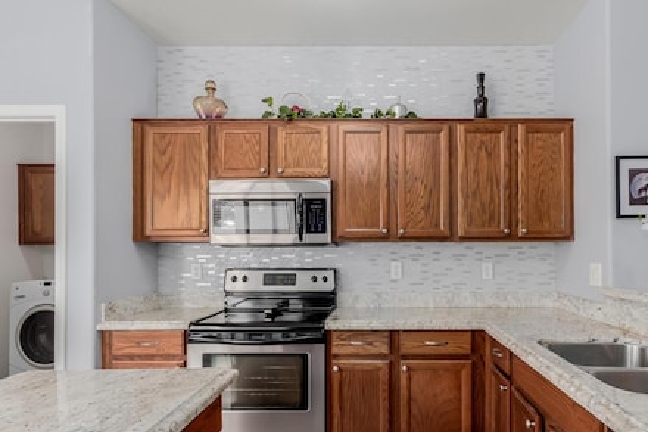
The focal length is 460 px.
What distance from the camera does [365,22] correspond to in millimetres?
3008

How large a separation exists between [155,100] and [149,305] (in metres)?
1.46

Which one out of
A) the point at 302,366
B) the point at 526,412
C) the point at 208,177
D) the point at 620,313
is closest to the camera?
the point at 526,412

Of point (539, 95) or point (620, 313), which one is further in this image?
point (539, 95)

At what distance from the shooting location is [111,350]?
2771 mm

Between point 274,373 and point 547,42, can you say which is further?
point 547,42

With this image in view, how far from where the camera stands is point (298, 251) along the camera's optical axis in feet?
10.9

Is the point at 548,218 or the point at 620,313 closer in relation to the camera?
the point at 620,313

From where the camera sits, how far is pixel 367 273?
10.6 ft

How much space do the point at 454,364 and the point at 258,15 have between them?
245 cm

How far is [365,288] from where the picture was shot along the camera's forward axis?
3.23 m

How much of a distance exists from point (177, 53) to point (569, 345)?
10.5 ft

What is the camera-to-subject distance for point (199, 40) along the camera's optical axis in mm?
3404

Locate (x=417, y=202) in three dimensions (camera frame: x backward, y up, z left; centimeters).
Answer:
(-294, 8, -62)

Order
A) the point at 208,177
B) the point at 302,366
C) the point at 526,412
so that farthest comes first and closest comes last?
the point at 208,177 > the point at 302,366 > the point at 526,412

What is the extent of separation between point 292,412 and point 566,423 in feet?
5.28

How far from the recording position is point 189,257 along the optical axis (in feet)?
11.2

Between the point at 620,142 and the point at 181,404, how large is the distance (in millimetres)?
2450

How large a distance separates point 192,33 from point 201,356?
7.00 feet

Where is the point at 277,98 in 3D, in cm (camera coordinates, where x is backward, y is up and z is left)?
(-343, 84, 32)

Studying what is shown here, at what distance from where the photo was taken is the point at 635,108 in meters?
2.33

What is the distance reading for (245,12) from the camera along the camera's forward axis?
2.98 m

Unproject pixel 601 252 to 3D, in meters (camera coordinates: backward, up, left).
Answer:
(-2.41, -0.21, -1.57)
